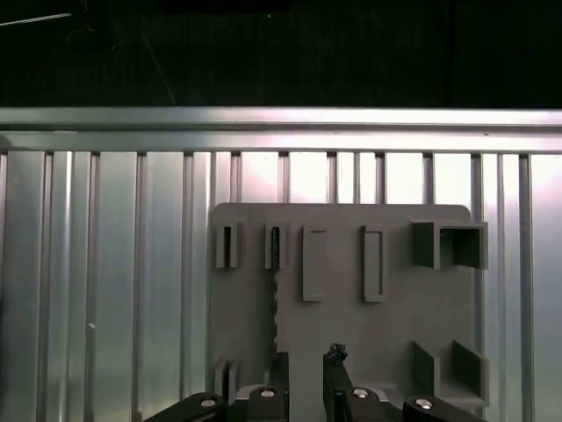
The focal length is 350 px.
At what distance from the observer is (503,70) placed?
3.457 feet

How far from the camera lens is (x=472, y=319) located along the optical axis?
27.9cm

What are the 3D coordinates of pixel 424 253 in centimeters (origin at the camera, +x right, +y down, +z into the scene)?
(10.6, 2.8, 25.5)

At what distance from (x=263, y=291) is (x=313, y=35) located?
1.014 metres

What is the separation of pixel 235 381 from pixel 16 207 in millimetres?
228

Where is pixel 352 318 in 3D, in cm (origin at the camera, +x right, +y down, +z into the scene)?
(5.8, 8.1, 27.4)

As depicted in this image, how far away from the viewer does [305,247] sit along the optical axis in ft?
0.873

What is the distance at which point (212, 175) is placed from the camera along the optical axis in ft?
0.938

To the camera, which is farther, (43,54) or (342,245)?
(43,54)

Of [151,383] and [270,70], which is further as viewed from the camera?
[270,70]

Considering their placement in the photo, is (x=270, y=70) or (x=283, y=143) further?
(x=270, y=70)

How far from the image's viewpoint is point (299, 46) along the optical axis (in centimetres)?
107.0

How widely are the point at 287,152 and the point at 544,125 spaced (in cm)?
21.1

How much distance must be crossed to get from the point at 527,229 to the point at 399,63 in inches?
36.63

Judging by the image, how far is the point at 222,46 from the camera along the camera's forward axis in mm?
1070

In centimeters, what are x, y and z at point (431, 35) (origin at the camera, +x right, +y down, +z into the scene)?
(47.0, -55.7, 106.7)

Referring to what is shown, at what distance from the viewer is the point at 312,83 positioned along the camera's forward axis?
3.480 ft

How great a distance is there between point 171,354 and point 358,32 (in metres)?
1.096

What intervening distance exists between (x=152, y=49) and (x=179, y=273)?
101.4cm

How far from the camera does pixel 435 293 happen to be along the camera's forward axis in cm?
27.4

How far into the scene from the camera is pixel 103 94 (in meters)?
1.063
